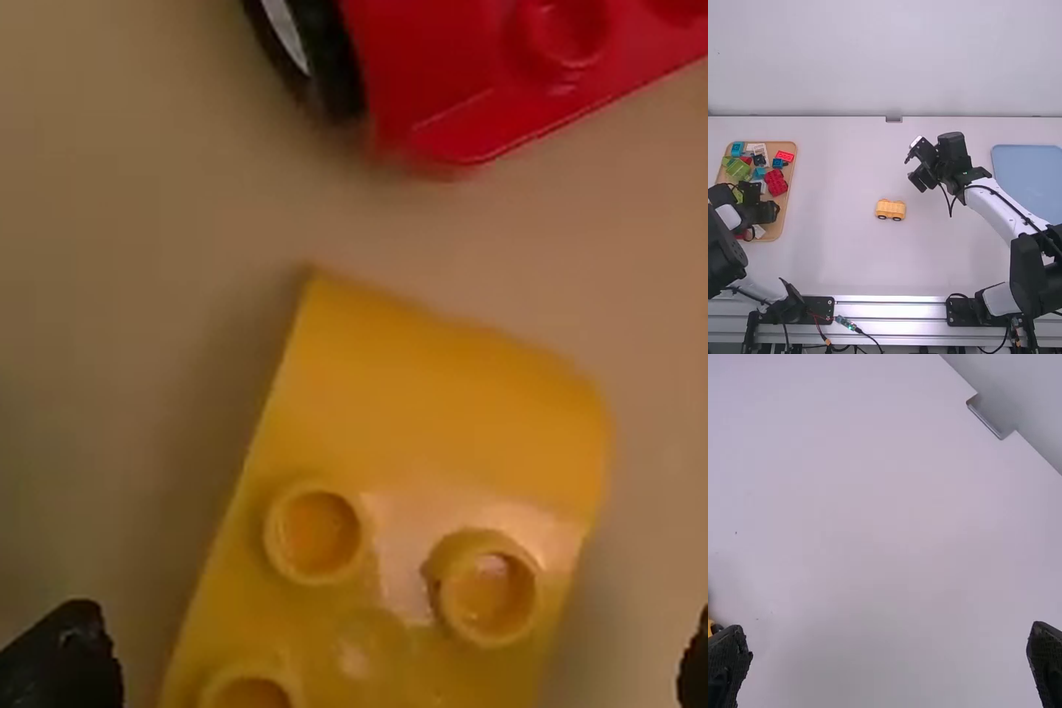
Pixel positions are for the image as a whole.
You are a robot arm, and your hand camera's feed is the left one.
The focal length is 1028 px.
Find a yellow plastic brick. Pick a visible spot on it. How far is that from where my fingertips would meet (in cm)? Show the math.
Where the fingertips would meet: at (397, 661), depth ≈ 9.5 cm
Yellow plastic brick: at (371, 638), depth ≈ 9.2 cm
Forward = object depth - fingertip depth = 9.2 - 9.5 = -0.3 cm
Right of the fingertips ≈ -0.2 cm
Down from the fingertips ≈ -0.3 cm
Distance = √(forward² + right² + down²) = √((-0.3)² + (-0.2)² + (-0.3)²) = 0.5 cm
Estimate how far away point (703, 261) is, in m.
0.119
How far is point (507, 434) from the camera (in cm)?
9.7
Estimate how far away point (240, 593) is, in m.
0.091
